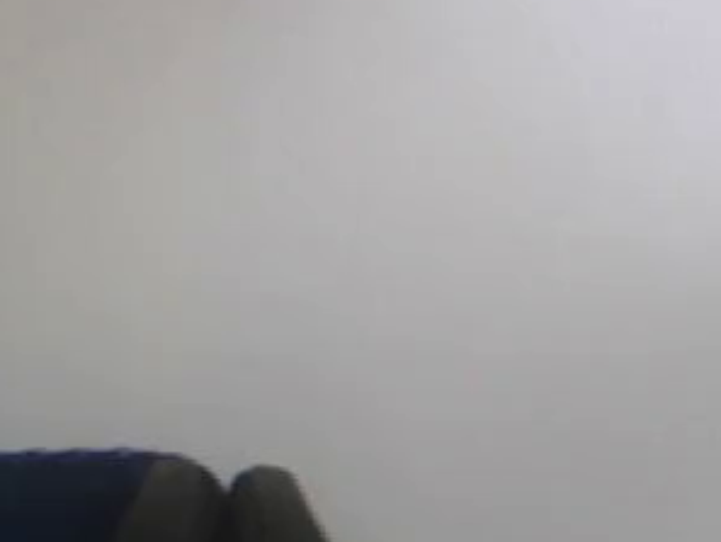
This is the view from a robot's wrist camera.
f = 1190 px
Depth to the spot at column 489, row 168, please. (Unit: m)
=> 0.262 metres
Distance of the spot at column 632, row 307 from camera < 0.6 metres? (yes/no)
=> Yes
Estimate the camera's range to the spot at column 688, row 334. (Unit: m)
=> 0.273 metres
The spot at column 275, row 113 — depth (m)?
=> 0.239 metres
